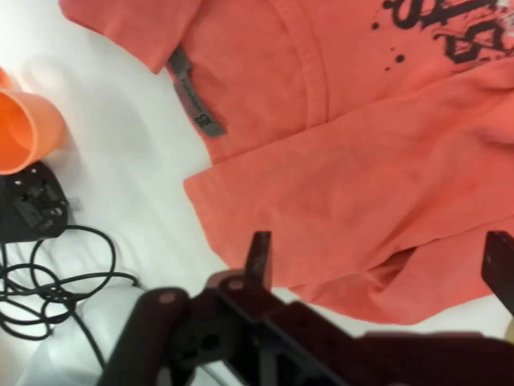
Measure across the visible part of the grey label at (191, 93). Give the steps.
Actual size ~ 5.9 cm
Opposite edges: (171, 55), (214, 137)
Size in the image = sqrt((214 - 171)**2 + (137 - 55)**2) = 93 px
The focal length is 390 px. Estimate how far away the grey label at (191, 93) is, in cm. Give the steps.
Depth = focal length * actual size / size in the image = 390 * 5.9 / 93 = 24.7 cm
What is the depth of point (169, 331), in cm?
9.5
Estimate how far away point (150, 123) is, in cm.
28.5
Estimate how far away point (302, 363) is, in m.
0.083
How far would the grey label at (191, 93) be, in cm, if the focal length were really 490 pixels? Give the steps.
Depth = focal length * actual size / size in the image = 490 * 5.9 / 93 = 31.1 cm
